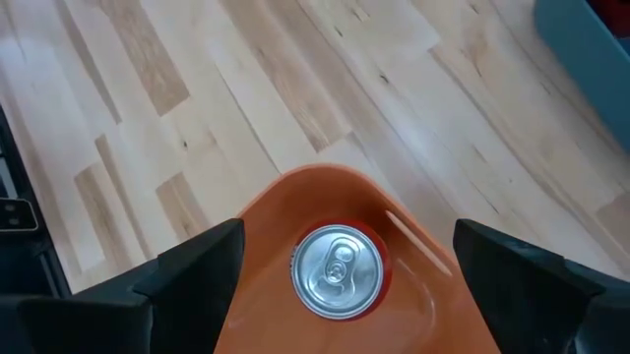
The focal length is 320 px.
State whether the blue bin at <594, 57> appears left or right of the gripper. In the photo, the blue bin at <594, 57> is found to the right of the gripper.
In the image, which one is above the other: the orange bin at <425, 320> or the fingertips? In the image, the fingertips are above the orange bin at <425, 320>.
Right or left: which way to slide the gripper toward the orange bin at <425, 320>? To grasp the orange bin at <425, 320>, the jaws have to slide right.
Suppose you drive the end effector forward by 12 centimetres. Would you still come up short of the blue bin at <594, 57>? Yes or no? yes
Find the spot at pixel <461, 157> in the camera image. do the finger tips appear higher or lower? The finger tips are lower in the camera image.
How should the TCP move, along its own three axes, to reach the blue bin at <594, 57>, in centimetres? Using the gripper's own axes, the move from the fingertips to the blue bin at <594, 57> is 21.1 centimetres right, 5.8 centimetres up and 18.1 centimetres forward.
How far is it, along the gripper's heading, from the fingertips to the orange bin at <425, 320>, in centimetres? For the fingertips to be even with the orange bin at <425, 320>, the arm must advance 13.1 centimetres.
